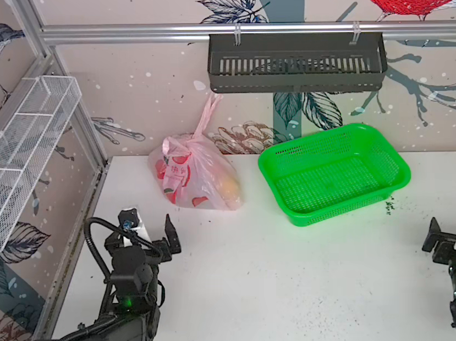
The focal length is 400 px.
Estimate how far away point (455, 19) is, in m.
0.972
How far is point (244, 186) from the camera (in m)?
1.162
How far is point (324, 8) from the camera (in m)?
0.960
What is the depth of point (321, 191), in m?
1.157
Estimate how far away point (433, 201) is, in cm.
114.6
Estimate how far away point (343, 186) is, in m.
1.174
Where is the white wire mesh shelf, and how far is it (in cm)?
(47, 102), 94.7 cm
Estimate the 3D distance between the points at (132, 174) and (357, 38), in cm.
75.2
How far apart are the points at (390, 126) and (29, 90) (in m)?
0.959
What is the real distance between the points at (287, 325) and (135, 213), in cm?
41.9
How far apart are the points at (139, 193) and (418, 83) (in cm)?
86.0
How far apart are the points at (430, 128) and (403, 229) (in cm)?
35.0
